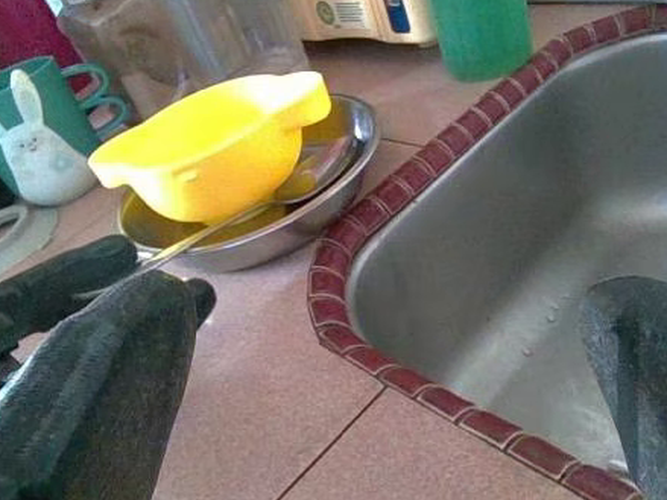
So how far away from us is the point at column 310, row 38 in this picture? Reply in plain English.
Roughly 505 millimeters.
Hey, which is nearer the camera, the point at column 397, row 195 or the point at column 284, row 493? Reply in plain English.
It looks like the point at column 284, row 493 is nearer.
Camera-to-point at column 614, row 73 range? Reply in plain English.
It's about 403 millimeters away.
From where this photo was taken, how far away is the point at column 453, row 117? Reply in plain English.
I'd say 377 millimeters.
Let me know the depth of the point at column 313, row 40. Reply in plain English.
Looks like 505 millimeters.
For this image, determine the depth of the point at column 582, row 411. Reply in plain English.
It's roughly 365 millimeters from the lens.
